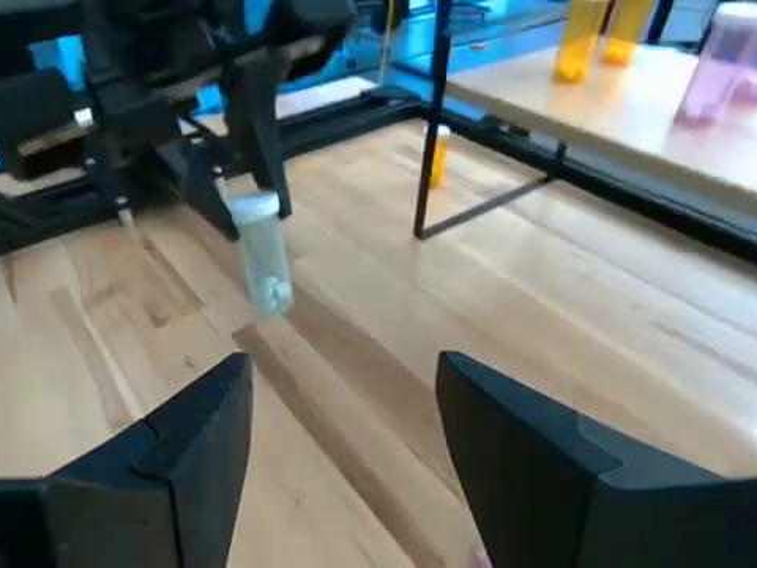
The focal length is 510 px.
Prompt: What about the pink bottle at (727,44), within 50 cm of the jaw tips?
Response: Yes

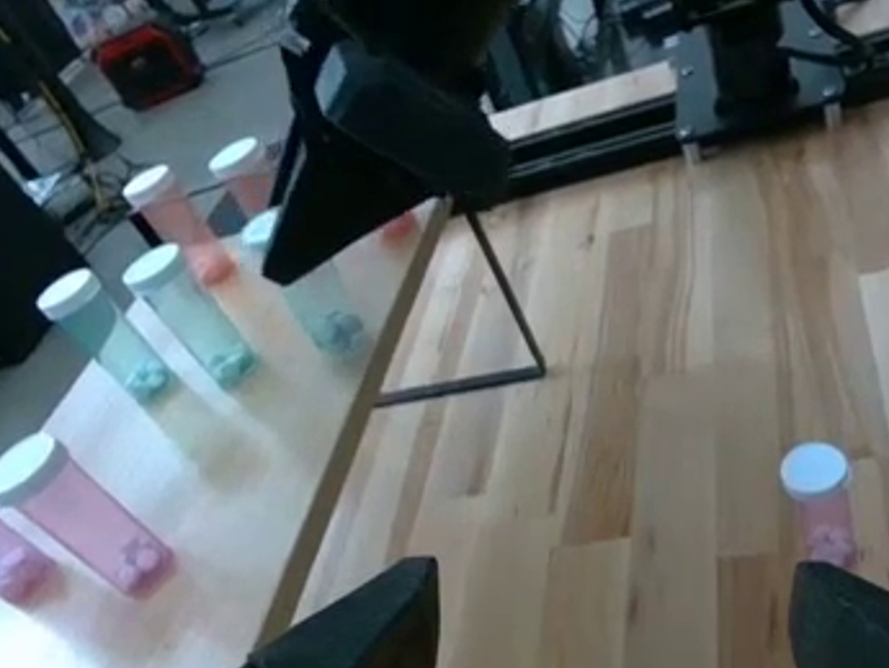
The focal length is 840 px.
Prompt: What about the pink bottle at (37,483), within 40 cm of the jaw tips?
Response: Yes

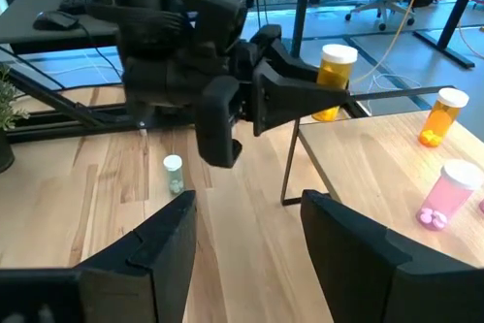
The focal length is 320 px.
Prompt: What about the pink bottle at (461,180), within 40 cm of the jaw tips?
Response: Yes

